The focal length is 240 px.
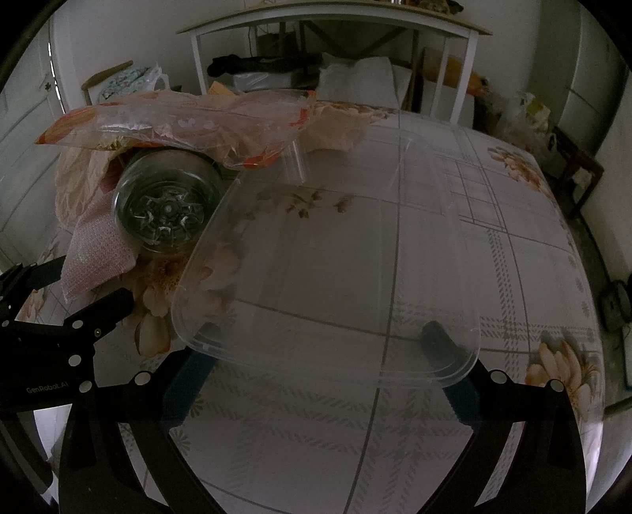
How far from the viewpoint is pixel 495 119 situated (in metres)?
0.902

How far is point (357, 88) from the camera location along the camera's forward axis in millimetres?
934

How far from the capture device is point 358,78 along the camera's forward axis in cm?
91.1

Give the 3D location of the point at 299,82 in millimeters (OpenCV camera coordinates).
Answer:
(-108, -748, 812)

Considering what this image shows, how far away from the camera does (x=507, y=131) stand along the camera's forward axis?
0.834 m

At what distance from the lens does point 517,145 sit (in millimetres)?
854

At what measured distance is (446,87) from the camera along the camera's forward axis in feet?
3.284

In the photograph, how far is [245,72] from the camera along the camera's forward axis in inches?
28.83

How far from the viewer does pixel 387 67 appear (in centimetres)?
89.1

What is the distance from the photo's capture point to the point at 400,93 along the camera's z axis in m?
0.963
